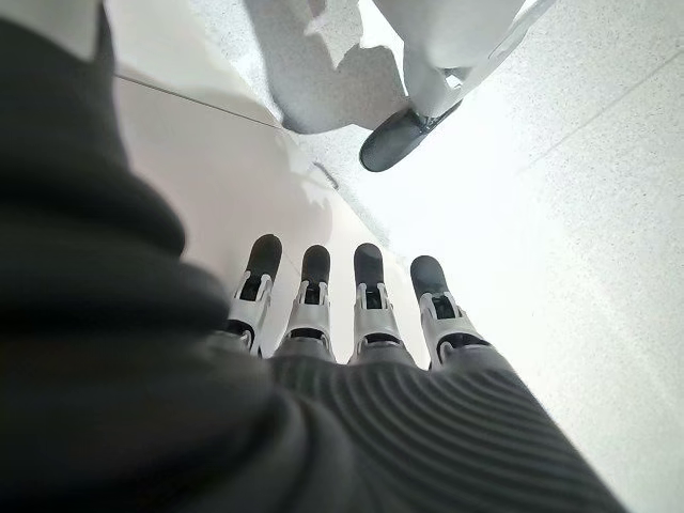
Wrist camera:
measured depth of pixel (356, 114):
50 centimetres.
pixel (392, 406) z distance from camera:
6 centimetres.
camera range to pixel (628, 285):
51 centimetres.
more distant of pixel (239, 115) / pixel (668, 297):
Pixel (668, 297).
